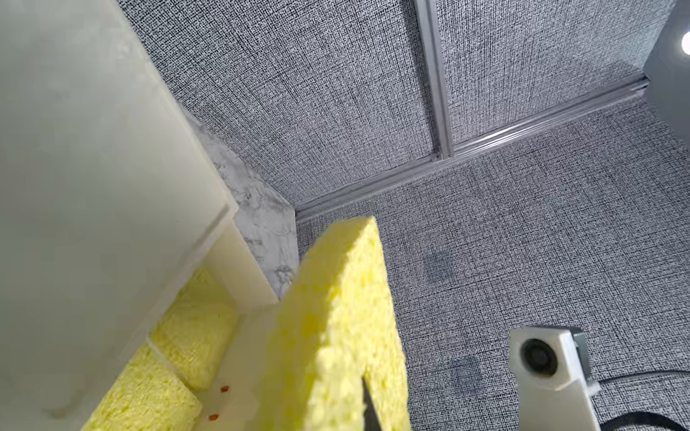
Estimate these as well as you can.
Out of point (x=387, y=46) and point (x=498, y=327), the one further from the camera is point (x=498, y=327).
The distance from point (x=270, y=116) to point (x=613, y=332) is 0.783 m.
As for point (x=613, y=332) and point (x=218, y=328), the farther away is point (x=613, y=332).
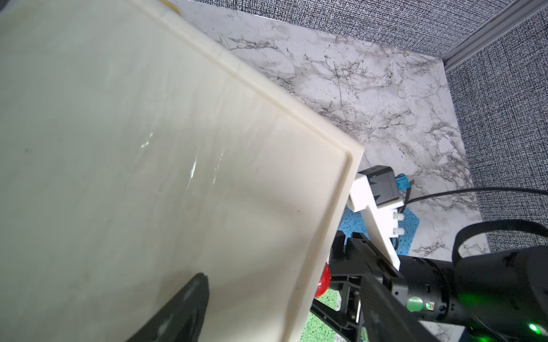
Out of point (x=374, y=303) and point (x=188, y=193), the one further from the camera is point (x=188, y=193).
The distance from point (x=414, y=102) to point (x=188, y=193) is 0.582 m.
As for point (x=414, y=102) and point (x=150, y=301), the farther away is point (x=414, y=102).
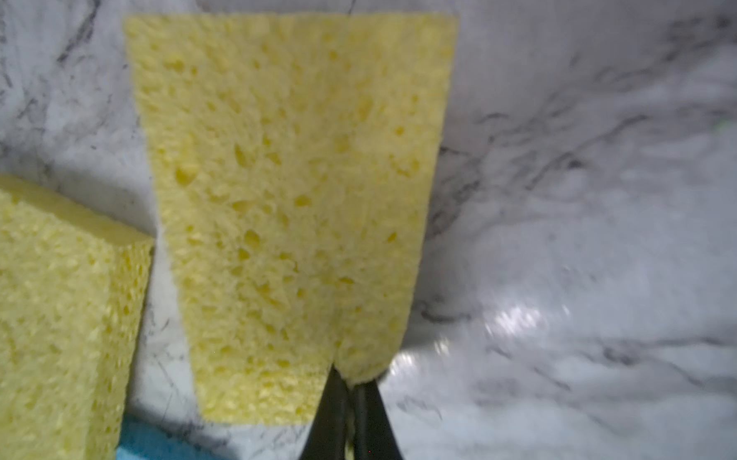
The distance from point (x=616, y=179) to point (x=228, y=236) is 0.107 m.
As for point (x=655, y=449) and point (x=192, y=65), the farther away is point (x=655, y=449).
